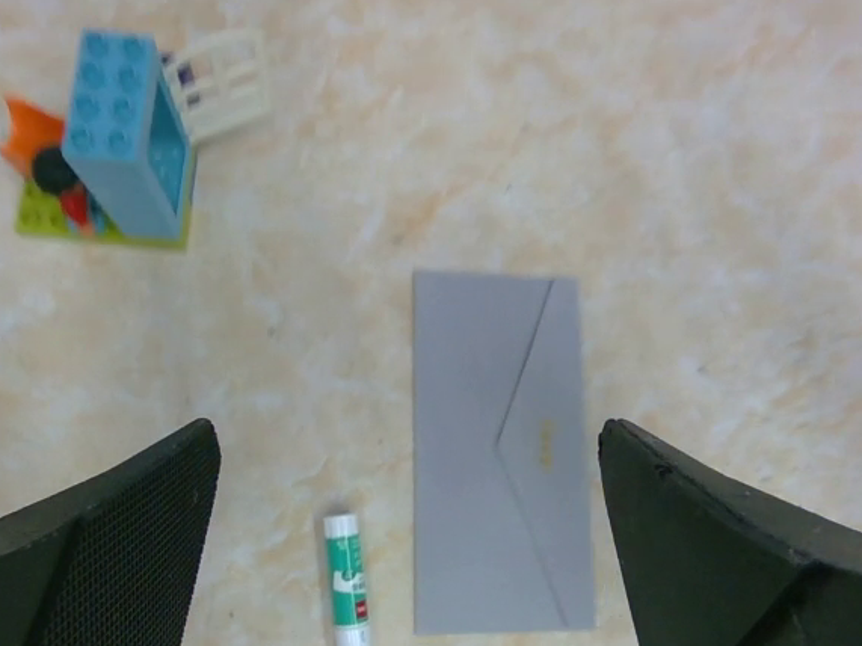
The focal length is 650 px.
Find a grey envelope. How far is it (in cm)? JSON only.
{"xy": [504, 575], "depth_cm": 39.3}
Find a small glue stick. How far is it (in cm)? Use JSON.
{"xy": [340, 526], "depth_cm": 36.7}
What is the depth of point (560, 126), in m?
0.462
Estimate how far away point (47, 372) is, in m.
0.375
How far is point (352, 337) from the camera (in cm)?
40.7
